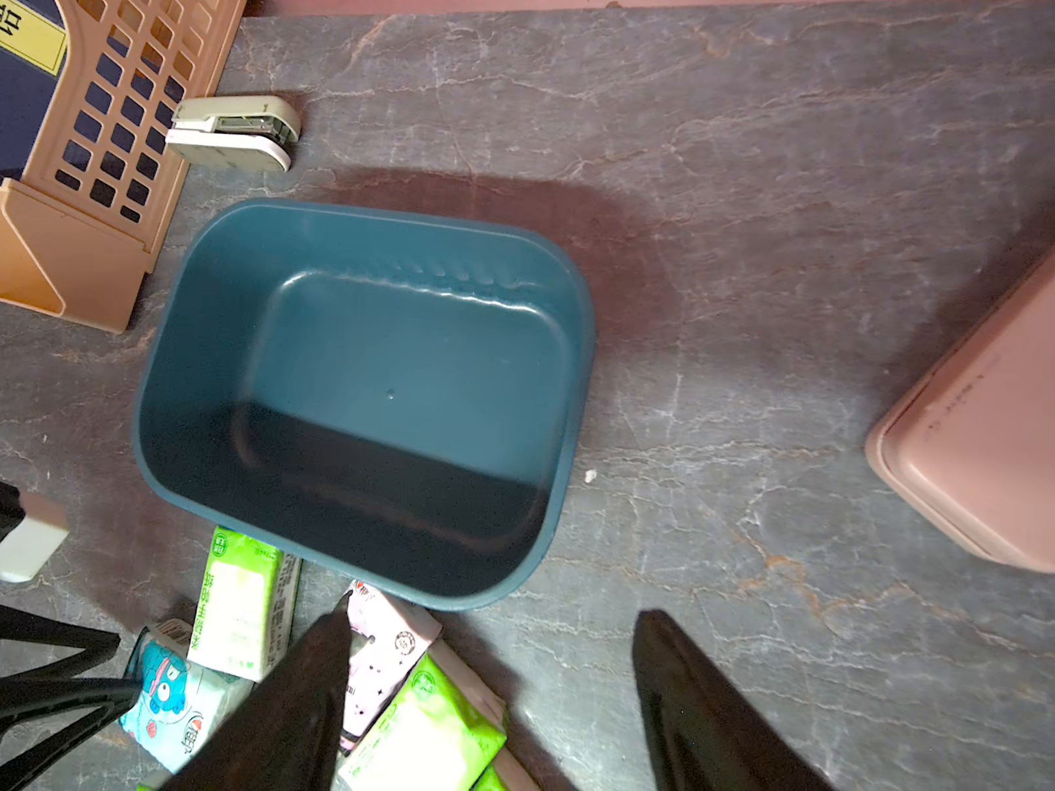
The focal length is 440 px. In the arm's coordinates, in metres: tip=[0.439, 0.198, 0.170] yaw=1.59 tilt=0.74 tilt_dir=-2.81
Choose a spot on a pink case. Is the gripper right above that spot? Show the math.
Pink case: pixel (1001, 443)
Spot straight below the gripper: (566, 557)
Error right in the image ≈ 0.177 m
Error up in the image ≈ 0.049 m
Image right, in the arm's axes = (cos(yaw), sin(yaw)) = (cos(1.59), sin(1.59)) = (-0.019, 1.000)
Image up, in the arm's axes = (-sin(yaw), cos(yaw)) = (-1.000, -0.019)
Move = error right · image right + error up · image up = 0.177 · (-0.019, 1.000) + 0.049 · (-1.000, -0.019) = (-0.052, 0.176) m
New position = tip + move = (0.439, 0.198) + (-0.052, 0.176) = (0.387, 0.374) m
Distance to move = √((-0.052)² + 0.176²) = 0.184 m
Lined up (within 0.02 m)? 0.184 ≥ 0.02, so no
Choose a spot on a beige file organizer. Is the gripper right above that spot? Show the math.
Beige file organizer: pixel (47, 242)
Spot straight below the gripper: (566, 557)
Error right in the image ≈ -0.321 m
Error up in the image ≈ 0.178 m
Image right, in the arm's axes = (cos(yaw), sin(yaw)) = (cos(1.59), sin(1.59)) = (-0.019, 1.000)
Image up, in the arm's axes = (-sin(yaw), cos(yaw)) = (-1.000, -0.019)
Move = error right · image right + error up · image up = -0.321 · (-0.019, 1.000) + 0.178 · (-1.000, -0.019) = (-0.172, -0.324) m
New position = tip + move = (0.439, 0.198) + (-0.172, -0.324) = (0.267, -0.126) m
Distance to move = √((-0.172)² + (-0.324)²) = 0.367 m
Lined up (within 0.02 m)? 0.367 ≥ 0.02, so no
